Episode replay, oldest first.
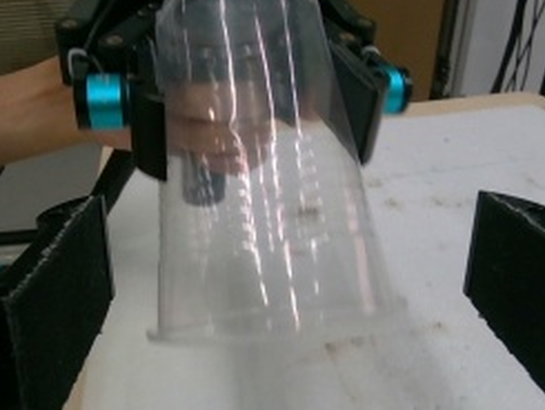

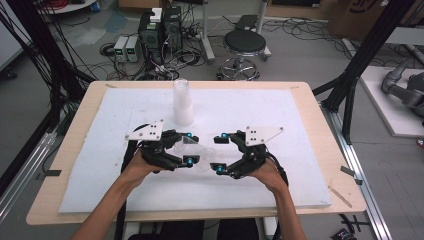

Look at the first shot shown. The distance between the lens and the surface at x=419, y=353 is 28.1 cm.
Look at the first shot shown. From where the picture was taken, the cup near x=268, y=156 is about 10.6 cm away.
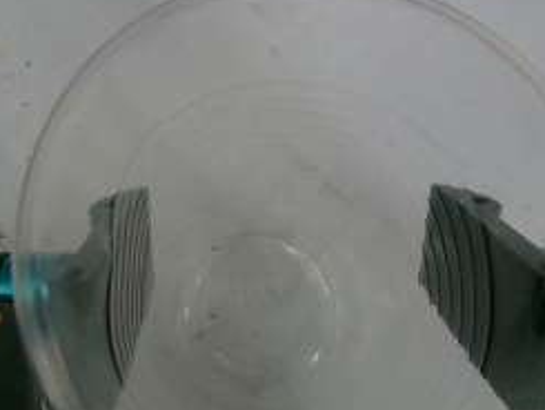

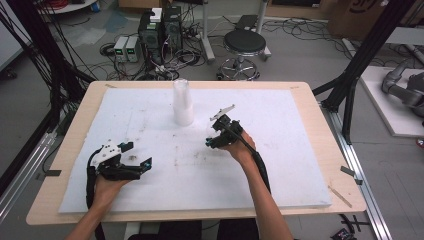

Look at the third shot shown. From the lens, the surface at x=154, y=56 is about 16.5 cm away.
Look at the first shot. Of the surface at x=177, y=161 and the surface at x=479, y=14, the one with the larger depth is the surface at x=479, y=14.
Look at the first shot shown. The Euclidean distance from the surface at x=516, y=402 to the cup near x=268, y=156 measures 22.2 cm.
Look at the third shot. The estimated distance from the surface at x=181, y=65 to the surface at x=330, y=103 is 5.3 cm.
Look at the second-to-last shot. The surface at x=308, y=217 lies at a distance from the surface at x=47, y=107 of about 9.3 cm.
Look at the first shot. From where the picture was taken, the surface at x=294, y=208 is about 10.4 cm away.
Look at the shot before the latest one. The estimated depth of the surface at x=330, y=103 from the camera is 16.8 cm.
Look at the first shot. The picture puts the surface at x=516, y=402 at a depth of 25.3 cm.
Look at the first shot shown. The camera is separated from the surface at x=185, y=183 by 10.8 cm.
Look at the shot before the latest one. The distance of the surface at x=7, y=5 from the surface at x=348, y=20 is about 12.4 cm.
